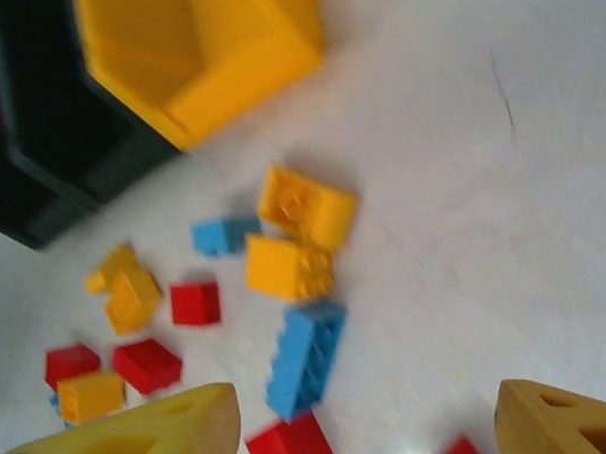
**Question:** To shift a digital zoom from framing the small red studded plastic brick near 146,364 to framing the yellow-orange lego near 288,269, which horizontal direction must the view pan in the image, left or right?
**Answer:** right

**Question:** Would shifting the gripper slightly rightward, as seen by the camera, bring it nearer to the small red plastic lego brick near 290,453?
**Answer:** no

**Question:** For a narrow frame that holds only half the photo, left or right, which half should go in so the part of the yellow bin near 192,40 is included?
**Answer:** left

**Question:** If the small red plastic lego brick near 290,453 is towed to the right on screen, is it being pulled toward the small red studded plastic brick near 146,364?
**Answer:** no

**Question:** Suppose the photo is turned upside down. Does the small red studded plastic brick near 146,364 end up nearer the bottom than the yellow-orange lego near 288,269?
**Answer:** no

